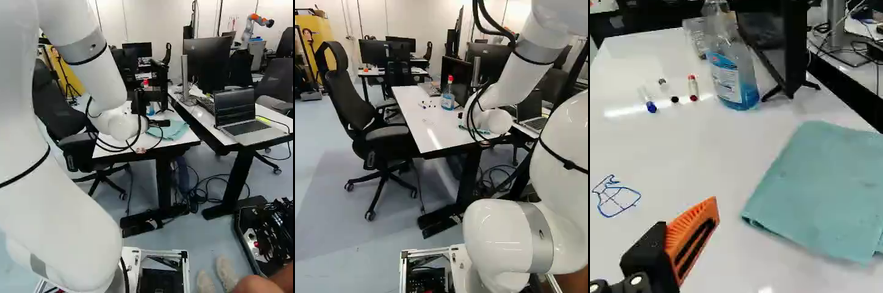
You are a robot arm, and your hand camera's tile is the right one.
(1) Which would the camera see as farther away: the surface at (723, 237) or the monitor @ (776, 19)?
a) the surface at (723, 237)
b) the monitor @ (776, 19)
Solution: b
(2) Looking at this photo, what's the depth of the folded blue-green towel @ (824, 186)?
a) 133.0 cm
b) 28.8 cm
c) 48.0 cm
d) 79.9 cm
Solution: b
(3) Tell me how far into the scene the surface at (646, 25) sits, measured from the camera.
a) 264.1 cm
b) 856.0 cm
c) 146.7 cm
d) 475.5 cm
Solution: c
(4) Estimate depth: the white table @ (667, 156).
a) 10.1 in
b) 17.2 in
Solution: b
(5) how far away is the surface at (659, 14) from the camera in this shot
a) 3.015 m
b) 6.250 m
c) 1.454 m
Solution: c
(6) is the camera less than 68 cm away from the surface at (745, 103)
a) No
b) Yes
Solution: b
